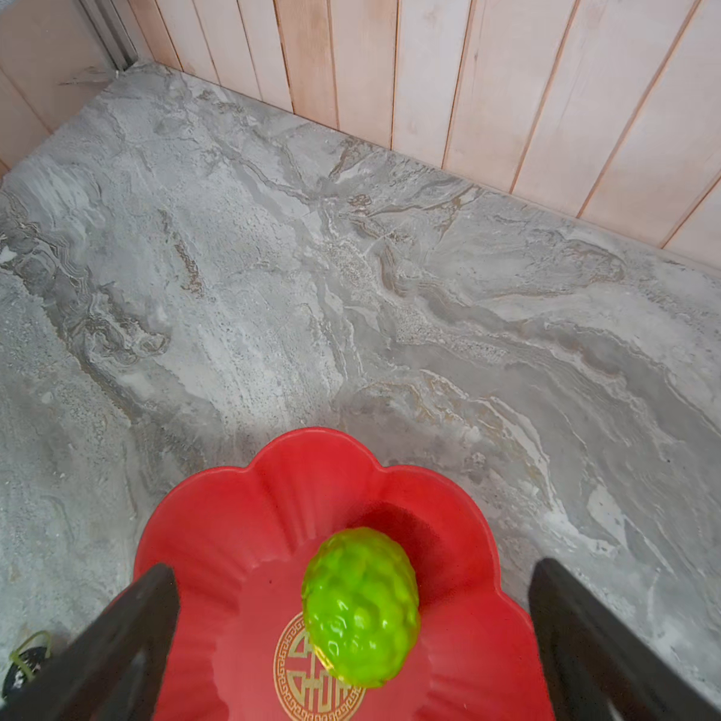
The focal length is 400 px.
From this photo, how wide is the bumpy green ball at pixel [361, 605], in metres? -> 0.062m
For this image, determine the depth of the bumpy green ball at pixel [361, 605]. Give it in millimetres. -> 201mm
